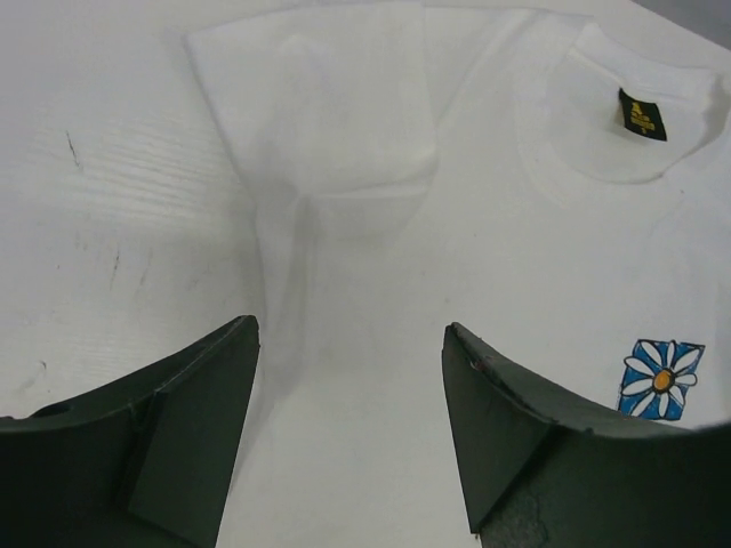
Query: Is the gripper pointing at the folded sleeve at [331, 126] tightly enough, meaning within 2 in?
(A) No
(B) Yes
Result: (B)
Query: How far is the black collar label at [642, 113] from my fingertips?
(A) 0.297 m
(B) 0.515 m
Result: (A)
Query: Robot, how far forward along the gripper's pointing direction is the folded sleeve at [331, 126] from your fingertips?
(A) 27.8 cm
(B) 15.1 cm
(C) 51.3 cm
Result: (B)
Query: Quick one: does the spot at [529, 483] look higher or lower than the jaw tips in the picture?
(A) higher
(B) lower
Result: (B)
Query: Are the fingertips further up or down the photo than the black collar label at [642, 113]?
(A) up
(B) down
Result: (B)
